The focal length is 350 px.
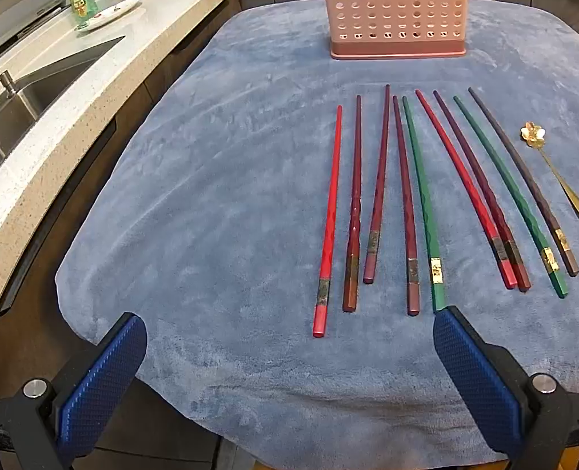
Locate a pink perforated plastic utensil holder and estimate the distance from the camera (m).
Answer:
(395, 4), 0.338 m

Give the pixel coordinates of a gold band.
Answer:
(436, 271)

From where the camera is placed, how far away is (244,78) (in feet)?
1.39

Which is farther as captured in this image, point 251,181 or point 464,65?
point 464,65

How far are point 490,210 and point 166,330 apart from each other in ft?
0.85

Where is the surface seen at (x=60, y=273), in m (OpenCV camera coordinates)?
(-0.217, 0.040, 0.283)

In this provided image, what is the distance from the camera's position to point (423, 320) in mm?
208

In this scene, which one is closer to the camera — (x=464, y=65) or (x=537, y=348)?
(x=537, y=348)

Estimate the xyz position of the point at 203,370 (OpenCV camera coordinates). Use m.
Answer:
(-0.058, 0.093, 0.224)

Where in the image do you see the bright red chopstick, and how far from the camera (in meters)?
[329,221], 0.262 meters

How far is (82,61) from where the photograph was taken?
0.55 meters

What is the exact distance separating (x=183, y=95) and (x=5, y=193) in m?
0.26

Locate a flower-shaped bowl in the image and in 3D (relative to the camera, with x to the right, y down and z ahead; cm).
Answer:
(532,135), at (23.8, -9.2, 27.2)

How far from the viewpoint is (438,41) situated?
372mm

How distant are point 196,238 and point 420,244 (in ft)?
0.57

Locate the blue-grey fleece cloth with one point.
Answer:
(195, 204)

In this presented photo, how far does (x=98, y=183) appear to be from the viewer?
15.64 inches

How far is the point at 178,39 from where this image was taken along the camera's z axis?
0.53 meters

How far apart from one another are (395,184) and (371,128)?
0.249ft

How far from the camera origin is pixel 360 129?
32.0 centimetres

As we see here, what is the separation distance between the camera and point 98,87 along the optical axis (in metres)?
0.39

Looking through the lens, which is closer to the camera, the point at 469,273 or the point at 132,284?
the point at 469,273
